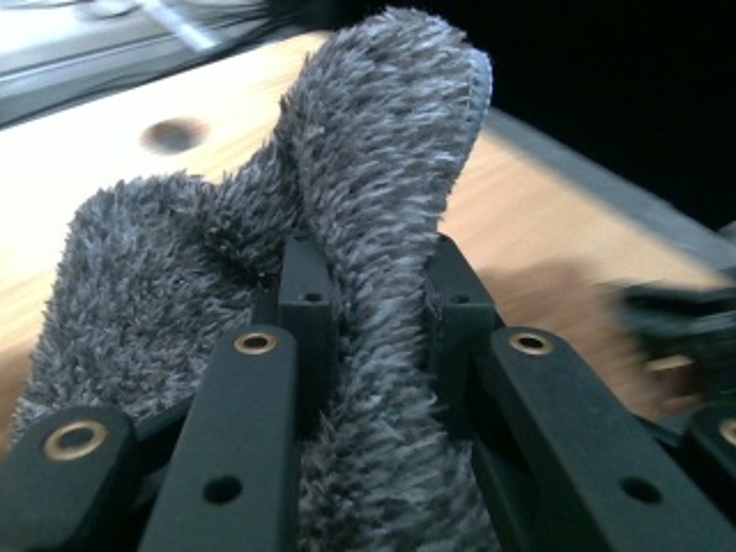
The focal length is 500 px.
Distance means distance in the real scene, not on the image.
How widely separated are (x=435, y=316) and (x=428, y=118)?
0.040 m

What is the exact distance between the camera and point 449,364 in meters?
0.087

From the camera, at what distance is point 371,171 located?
9.9 centimetres

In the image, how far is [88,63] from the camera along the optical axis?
153.2 cm

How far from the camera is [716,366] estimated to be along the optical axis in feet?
0.748

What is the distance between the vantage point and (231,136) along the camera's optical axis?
17.27 inches

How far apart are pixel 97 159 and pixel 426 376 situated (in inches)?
15.66

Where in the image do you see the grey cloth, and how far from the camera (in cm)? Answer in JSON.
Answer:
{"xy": [364, 148], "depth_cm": 10.0}

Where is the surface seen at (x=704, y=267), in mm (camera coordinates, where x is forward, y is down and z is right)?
(428, -7, 276)

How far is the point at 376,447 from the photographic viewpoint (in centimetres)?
8.3

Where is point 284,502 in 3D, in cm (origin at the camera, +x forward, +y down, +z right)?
(5.0, 2.3, -0.8)

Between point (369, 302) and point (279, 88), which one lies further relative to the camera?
point (279, 88)

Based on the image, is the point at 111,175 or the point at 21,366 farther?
the point at 111,175

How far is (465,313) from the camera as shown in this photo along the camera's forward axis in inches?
3.34

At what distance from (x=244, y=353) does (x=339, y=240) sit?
33 mm

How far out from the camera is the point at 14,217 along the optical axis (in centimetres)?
34.1

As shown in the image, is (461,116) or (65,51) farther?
(65,51)

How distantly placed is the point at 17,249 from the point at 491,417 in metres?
0.359
